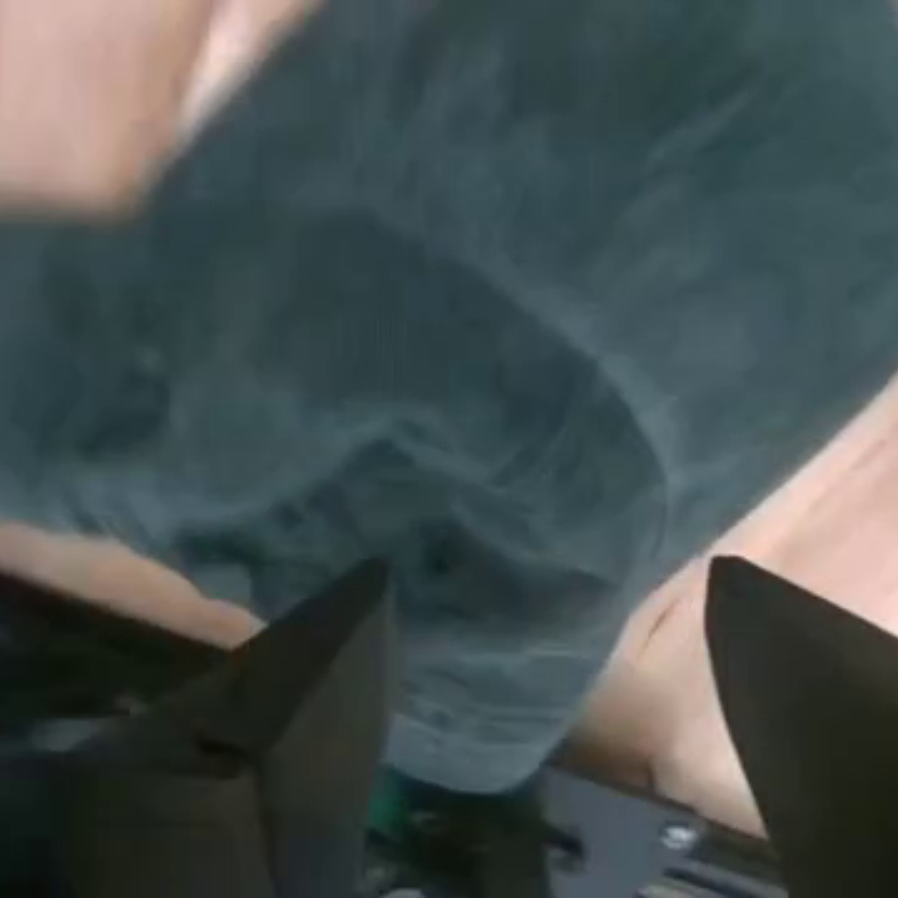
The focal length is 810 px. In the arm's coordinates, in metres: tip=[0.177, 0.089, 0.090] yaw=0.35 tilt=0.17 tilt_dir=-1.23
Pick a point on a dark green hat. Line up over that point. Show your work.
Dark green hat: pixel (437, 325)
Going straight down, the gripper lands at: (541, 415)
Error right in the picture ≈ -0.019 m
Error up in the picture ≈ 0.015 m
Picture right, in the arm's axes = (cos(yaw), sin(yaw)) = (cos(0.35), sin(0.35)) = (0.939, 0.343)
Picture up, in the arm's axes = (-sin(yaw), cos(yaw)) = (-0.343, 0.939)
Move = error right * picture right + error up * picture up = -0.019 * (0.939, 0.343) + 0.015 * (-0.343, 0.939) = (-0.023, 0.008) m
Goal = tip + move = (0.177, 0.089) + (-0.023, 0.008) = (0.154, 0.097) m
Distance to move = sqrt((-0.023)^2 + 0.008^2) = 0.024 m
Lined up to begin with (within 0.02 m)? 0.024 >= 0.02, so no
